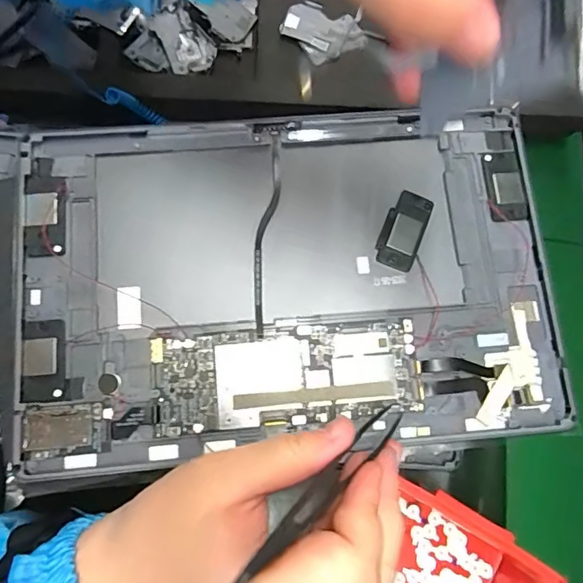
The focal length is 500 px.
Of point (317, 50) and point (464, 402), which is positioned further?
point (317, 50)

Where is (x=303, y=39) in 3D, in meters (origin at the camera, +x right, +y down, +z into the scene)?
(0.009, -0.195, 0.386)

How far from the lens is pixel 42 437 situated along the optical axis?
21.8 cm

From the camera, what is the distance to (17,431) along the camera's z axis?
21.7cm

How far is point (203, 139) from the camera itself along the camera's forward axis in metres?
0.254

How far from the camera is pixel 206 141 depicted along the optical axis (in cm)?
25.5

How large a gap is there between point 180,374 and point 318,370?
6.5 centimetres

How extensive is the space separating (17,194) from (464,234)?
0.733ft

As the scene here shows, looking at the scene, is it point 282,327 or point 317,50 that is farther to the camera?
point 317,50

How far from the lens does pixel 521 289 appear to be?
0.817 feet

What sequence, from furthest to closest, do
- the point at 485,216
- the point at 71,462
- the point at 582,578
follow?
the point at 582,578 → the point at 485,216 → the point at 71,462

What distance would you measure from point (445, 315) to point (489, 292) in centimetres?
2.6

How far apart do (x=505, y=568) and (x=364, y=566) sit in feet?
0.767

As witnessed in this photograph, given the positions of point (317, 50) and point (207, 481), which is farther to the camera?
point (317, 50)

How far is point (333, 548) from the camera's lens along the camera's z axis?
0.508ft

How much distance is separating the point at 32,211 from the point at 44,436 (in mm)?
107

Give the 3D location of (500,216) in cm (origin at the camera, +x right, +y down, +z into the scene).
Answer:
(10.6, -3.8, 25.4)

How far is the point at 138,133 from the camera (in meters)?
0.253

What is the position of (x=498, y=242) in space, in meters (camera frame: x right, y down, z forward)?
(0.105, -0.025, 0.254)

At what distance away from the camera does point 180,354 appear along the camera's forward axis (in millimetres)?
232

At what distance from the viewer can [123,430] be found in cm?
22.2

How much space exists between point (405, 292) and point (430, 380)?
0.044 meters

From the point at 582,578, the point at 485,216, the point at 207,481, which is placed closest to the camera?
the point at 207,481
